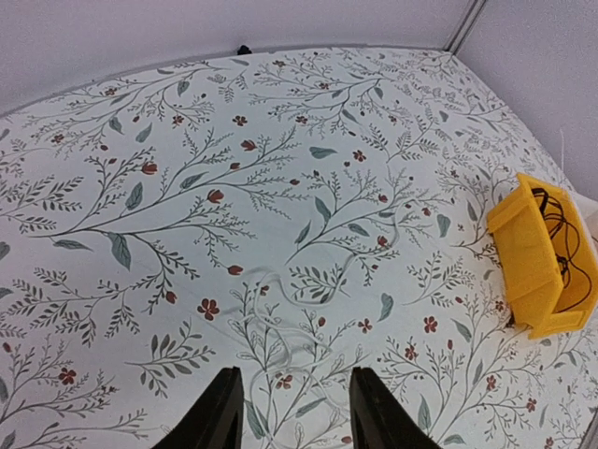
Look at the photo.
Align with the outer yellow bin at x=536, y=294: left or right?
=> right
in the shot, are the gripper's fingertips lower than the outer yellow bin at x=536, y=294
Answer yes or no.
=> yes
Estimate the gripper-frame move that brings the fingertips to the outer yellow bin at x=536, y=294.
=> 9.7 inches to the right / 3.6 inches down / 5.4 inches forward
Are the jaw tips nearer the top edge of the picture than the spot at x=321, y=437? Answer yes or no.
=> yes
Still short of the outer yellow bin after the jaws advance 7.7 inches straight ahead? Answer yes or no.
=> no
